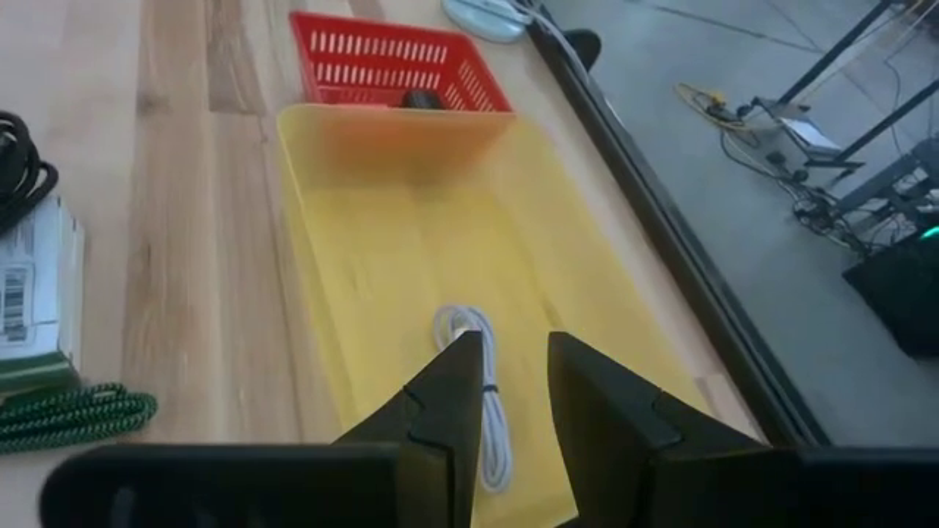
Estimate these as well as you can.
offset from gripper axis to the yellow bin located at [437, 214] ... 37 mm left; 34 mm down.
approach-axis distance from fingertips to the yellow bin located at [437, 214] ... 258 mm.
